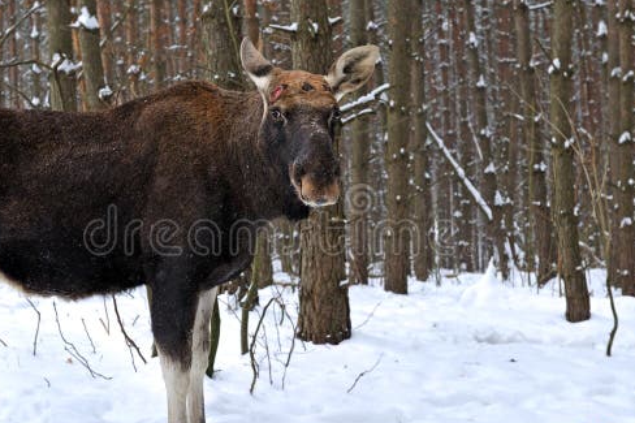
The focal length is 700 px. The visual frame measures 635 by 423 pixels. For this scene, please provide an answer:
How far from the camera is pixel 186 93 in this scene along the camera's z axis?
4.48 meters

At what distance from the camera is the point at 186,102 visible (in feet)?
14.5

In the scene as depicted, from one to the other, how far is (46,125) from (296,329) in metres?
3.62

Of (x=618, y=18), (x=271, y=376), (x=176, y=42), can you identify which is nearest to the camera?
(x=271, y=376)

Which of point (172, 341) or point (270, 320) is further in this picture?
point (270, 320)

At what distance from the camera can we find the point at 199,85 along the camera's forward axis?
15.0 ft

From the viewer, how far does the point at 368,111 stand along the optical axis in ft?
20.4

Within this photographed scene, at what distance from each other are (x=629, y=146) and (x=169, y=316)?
35.0 feet

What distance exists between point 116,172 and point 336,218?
3055 millimetres

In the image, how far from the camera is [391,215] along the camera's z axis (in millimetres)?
11584

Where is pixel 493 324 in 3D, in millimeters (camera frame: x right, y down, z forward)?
(2023, 1306, 8117)

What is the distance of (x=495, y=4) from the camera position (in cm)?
2407

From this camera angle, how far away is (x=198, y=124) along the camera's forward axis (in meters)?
4.30

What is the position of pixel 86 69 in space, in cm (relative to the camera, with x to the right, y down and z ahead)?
(-284, -174, 843)

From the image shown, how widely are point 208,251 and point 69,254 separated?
812mm

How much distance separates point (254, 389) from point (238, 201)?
5.87 ft

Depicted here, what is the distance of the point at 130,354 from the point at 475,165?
68.5 feet

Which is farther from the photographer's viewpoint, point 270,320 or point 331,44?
point 270,320

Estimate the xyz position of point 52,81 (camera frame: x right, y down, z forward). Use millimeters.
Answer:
(-3301, -1621, 8515)

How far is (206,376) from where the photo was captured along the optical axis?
551 centimetres

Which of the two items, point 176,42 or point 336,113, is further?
point 176,42

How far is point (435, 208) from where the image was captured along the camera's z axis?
29.0m

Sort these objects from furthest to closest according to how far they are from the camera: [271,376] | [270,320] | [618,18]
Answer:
[618,18] > [270,320] > [271,376]
